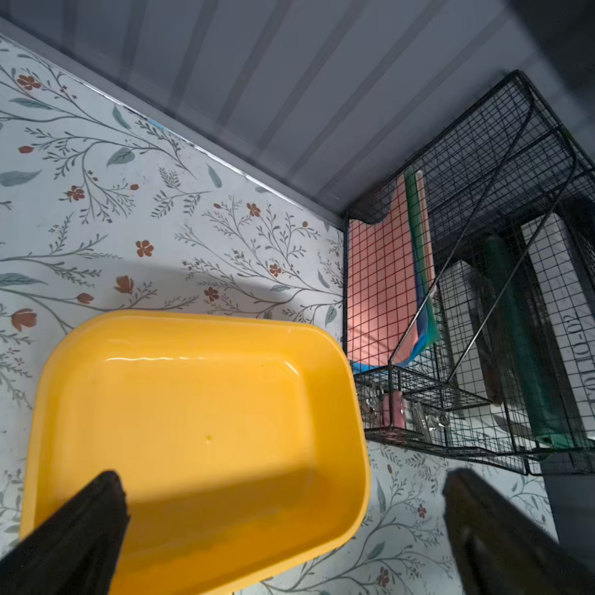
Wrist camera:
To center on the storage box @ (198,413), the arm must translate left.
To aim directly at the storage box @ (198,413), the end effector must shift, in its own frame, down.
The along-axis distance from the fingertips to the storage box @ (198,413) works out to 14.8 centimeters.
